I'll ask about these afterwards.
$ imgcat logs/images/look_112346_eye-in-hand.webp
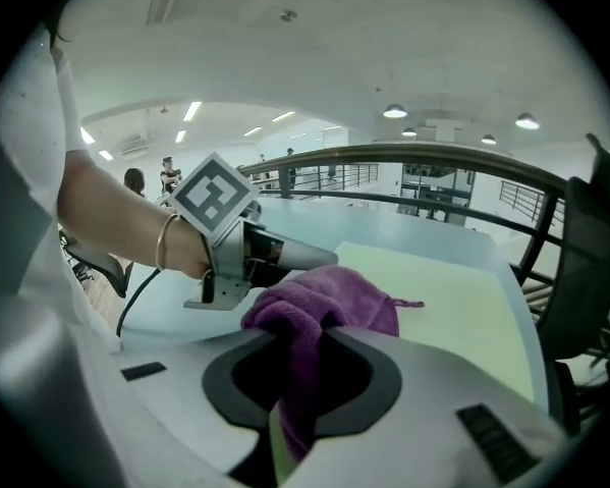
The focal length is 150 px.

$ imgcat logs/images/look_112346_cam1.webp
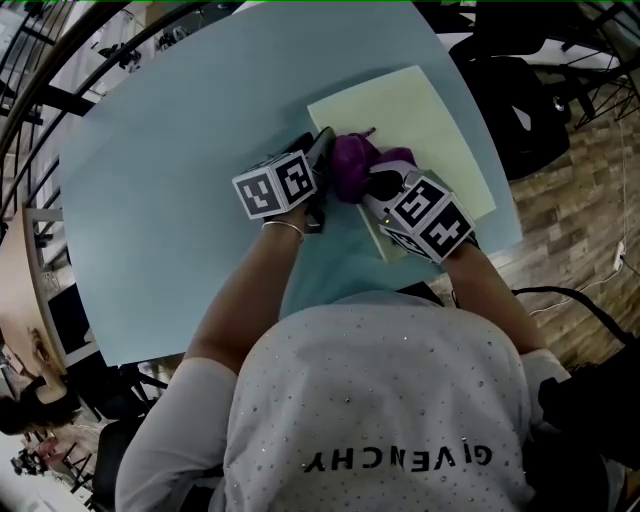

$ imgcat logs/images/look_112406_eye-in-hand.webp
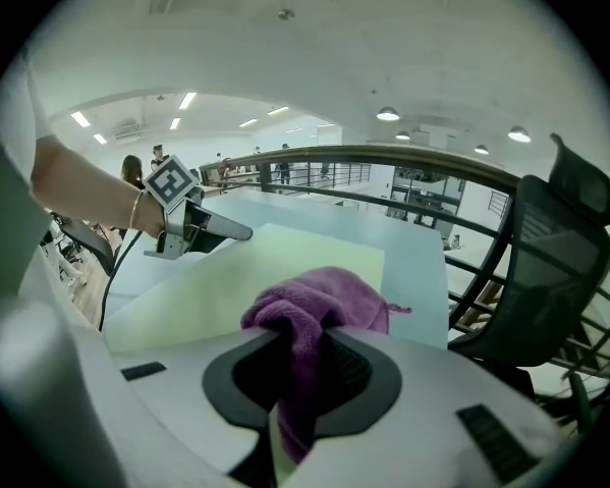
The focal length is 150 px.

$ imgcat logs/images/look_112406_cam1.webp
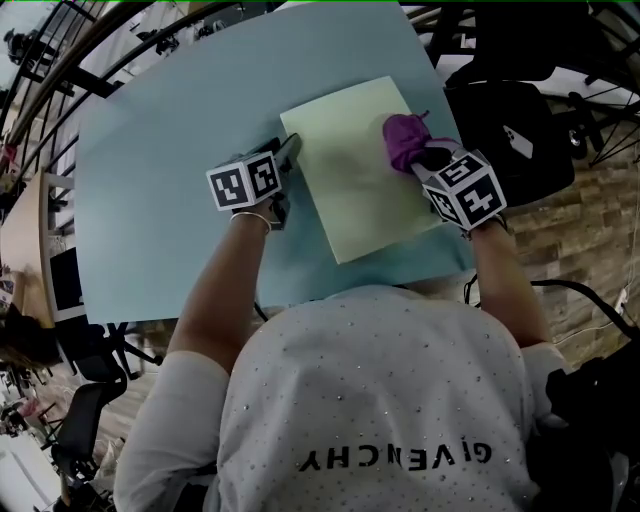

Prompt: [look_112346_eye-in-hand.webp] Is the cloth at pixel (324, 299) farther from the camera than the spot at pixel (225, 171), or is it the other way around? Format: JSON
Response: {"answer": "spot at pixel (225, 171)"}

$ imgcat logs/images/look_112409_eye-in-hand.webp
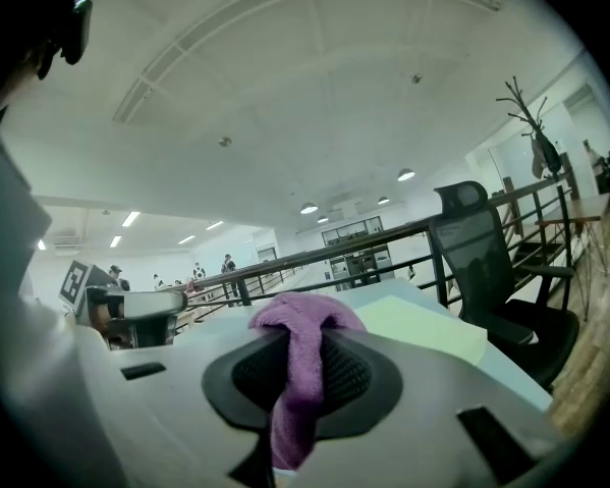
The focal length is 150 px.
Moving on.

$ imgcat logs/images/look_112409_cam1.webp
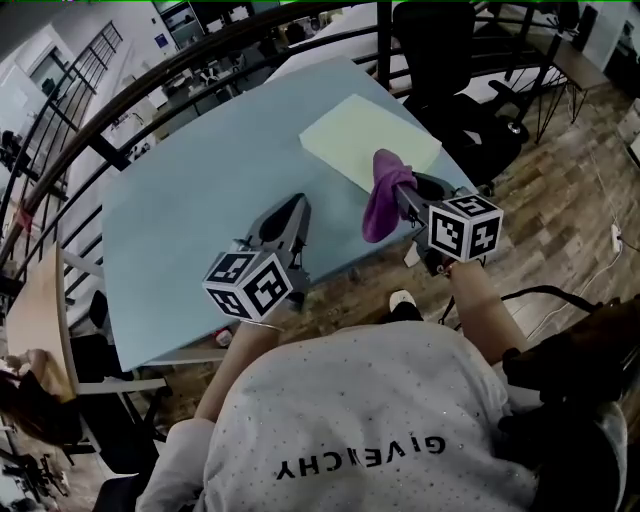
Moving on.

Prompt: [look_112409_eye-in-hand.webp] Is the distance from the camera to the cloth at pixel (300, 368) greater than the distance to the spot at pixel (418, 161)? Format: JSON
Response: {"answer": false}

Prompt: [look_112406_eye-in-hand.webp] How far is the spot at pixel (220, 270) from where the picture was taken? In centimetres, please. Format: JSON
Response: {"answer_cm": 21.0}

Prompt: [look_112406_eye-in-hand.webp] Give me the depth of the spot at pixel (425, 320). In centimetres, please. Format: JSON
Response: {"answer_cm": 17.9}

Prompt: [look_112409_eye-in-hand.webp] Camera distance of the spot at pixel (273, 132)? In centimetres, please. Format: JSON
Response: {"answer_cm": 262.8}

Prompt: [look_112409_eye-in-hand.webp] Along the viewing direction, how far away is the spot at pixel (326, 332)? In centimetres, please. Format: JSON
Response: {"answer_cm": 8.5}

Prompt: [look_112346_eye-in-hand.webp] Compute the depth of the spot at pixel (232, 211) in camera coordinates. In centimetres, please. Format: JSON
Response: {"answer_cm": 12.7}

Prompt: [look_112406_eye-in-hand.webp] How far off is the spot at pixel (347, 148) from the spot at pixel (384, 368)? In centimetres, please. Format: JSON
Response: {"answer_cm": 75.3}

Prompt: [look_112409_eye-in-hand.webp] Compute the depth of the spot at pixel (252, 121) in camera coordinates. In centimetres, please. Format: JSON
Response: {"answer_cm": 220.9}

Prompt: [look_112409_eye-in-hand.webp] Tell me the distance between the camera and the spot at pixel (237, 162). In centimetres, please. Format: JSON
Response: {"answer_cm": 276.8}

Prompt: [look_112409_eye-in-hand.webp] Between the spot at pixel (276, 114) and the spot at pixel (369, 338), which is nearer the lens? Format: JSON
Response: {"answer": "spot at pixel (369, 338)"}

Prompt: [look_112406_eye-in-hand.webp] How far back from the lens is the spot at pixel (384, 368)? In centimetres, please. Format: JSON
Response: {"answer_cm": 4.8}

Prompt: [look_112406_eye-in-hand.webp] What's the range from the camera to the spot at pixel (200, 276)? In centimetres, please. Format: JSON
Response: {"answer_cm": 20.0}

